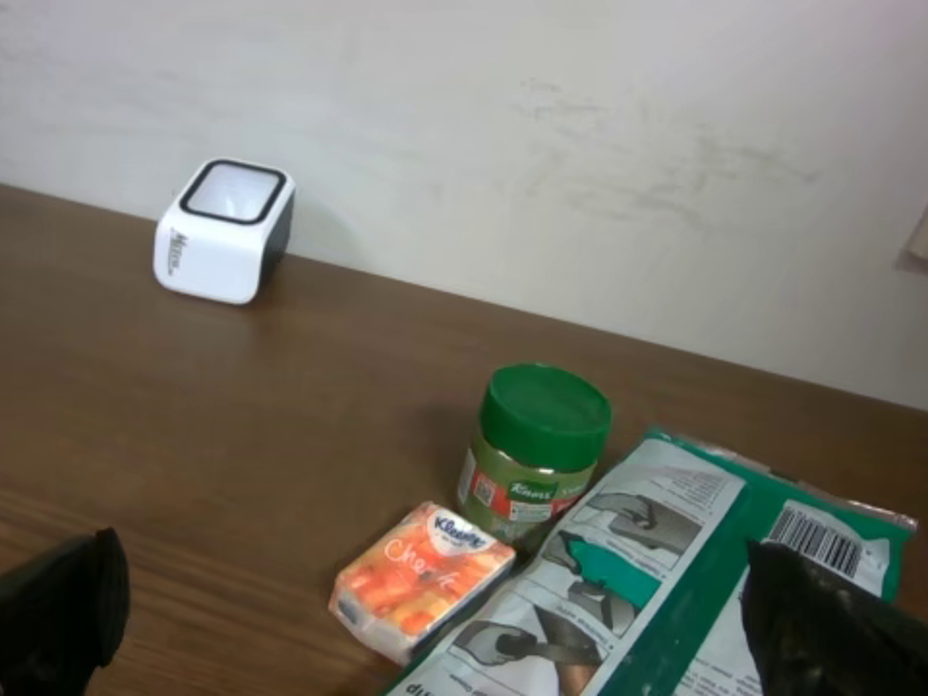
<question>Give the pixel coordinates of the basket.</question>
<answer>This photo doesn't show any basket.</answer>
<question>Locate a small orange tissue pack and estimate the distance from the camera (m).</question>
<answer>(424, 569), 0.287 metres</answer>
<question>Give the pixel coordinates of the green-lidded jar.</question>
<answer>(542, 455)</answer>
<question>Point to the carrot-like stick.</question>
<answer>I can't answer that: there isn't a carrot-like stick in the photo.</answer>
